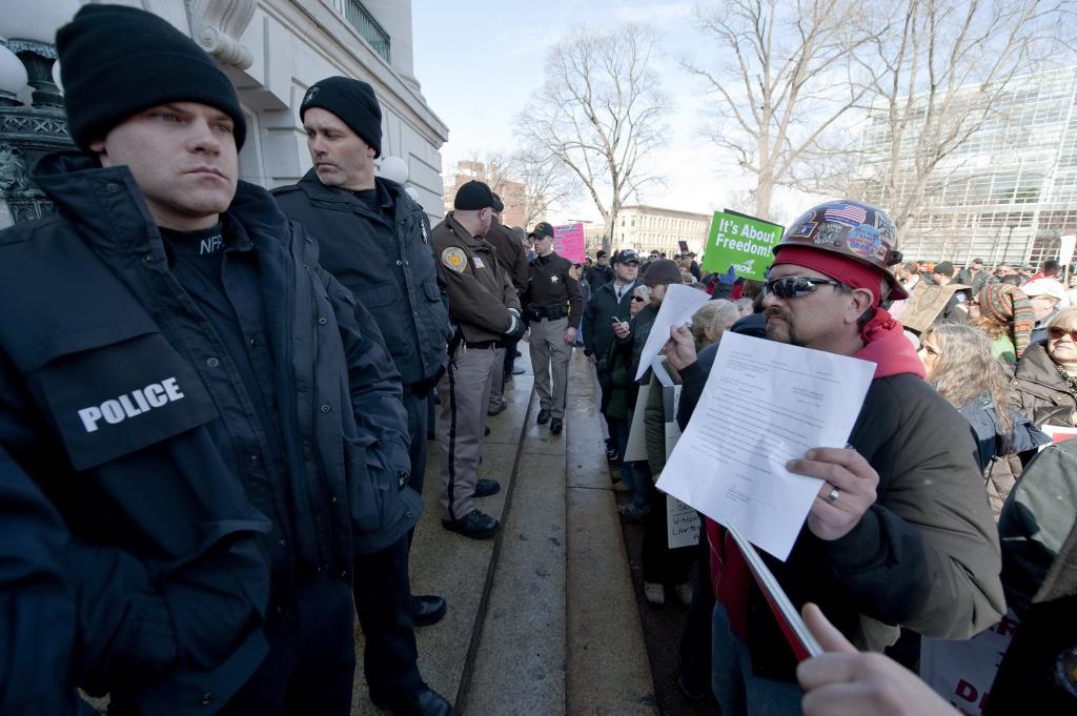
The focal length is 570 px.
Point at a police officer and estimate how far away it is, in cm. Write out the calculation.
Position in the image: (399, 309)
Edges: (351, 81), (420, 697)
Size in the image = sqrt((420 - 351)^2 + (697 - 81)^2) = 620 px
Actual size: about 169.1 cm
Distance = focal length * actual size / size in the image = 570 * 169.1 / 620 = 155.5 cm
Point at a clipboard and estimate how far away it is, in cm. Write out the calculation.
Position in the image: (777, 600)
Edges: (731, 525), (811, 657)
Size in the image = sqrt((811 - 731)^2 + (657 - 525)^2) = 154 px
Actual size: about 17.7 cm
Distance = focal length * actual size / size in the image = 570 * 17.7 / 154 = 65.5 cm
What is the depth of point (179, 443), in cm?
77.6
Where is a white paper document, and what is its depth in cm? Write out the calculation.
Position in the image: (764, 435)
Edges: (714, 519), (815, 351)
Size in the image = sqrt((815 - 714)^2 + (519 - 351)^2) = 196 px
Actual size: about 31.3 cm
Distance = focal length * actual size / size in the image = 570 * 31.3 / 196 = 91.0 cm
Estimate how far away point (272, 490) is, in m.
0.919
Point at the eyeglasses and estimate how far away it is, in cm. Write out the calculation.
Position in the image: (796, 285)
Edges: (763, 288), (840, 282)
Size in the image = sqrt((840 - 763)^2 + (288 - 282)^2) = 77 px
Actual size: about 14.9 cm
Distance = focal length * actual size / size in the image = 570 * 14.9 / 77 = 110.3 cm
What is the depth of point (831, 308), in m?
1.070
